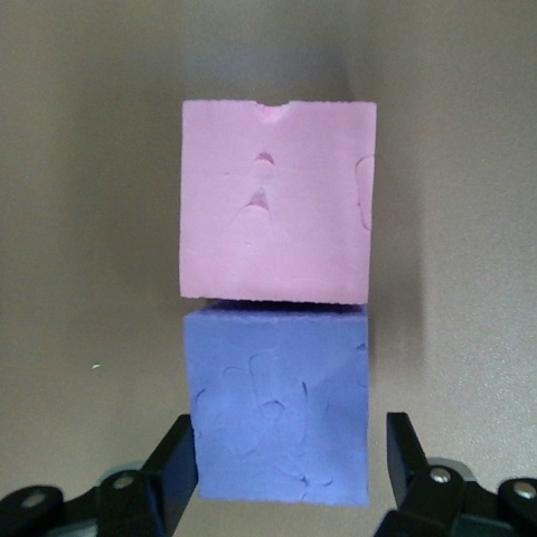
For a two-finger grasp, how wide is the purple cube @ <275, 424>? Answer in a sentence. It's about 5.8 cm across.
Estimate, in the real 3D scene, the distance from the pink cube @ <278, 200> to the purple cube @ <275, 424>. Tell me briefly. Just about 7.1 cm.
